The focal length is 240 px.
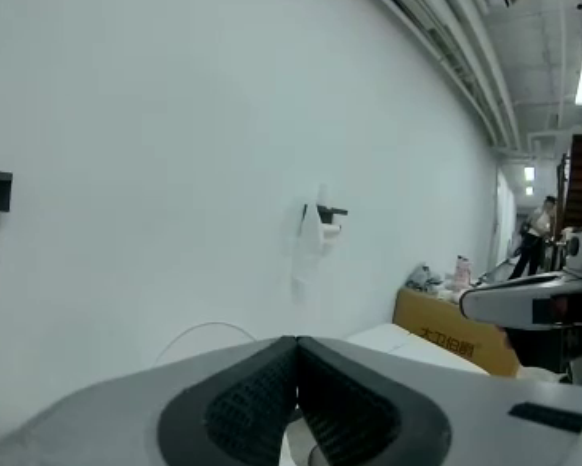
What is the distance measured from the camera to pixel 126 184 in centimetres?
60.5

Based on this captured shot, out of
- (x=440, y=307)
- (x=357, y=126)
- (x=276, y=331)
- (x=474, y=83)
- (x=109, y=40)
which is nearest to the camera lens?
(x=109, y=40)

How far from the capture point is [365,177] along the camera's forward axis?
1214 mm

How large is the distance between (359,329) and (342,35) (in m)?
1.634

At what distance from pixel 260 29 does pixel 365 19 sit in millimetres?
809

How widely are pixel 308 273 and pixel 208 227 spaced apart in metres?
0.416

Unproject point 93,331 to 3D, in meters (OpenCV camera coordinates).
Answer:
(-0.593, 0.302, 0.585)

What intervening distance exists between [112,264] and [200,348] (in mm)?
382

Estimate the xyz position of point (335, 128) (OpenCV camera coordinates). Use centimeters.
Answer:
(20.6, -48.4, 104.5)

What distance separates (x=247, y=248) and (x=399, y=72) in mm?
1502

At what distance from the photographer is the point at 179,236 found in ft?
2.353

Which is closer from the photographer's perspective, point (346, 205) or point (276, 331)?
point (276, 331)

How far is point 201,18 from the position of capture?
2.053ft

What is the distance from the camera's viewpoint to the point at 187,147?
0.691m

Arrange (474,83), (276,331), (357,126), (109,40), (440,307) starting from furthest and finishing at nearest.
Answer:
(474,83)
(440,307)
(357,126)
(276,331)
(109,40)

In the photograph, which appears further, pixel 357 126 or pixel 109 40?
pixel 357 126

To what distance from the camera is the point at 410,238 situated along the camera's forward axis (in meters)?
1.594

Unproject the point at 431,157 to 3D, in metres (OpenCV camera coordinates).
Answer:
(1.110, -0.592, 1.688)

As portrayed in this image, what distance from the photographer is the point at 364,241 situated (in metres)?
1.269

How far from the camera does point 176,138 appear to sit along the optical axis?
666 millimetres

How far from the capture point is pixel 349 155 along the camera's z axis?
112.2 cm

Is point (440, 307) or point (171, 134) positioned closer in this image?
point (171, 134)

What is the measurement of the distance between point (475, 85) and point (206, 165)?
295.5cm
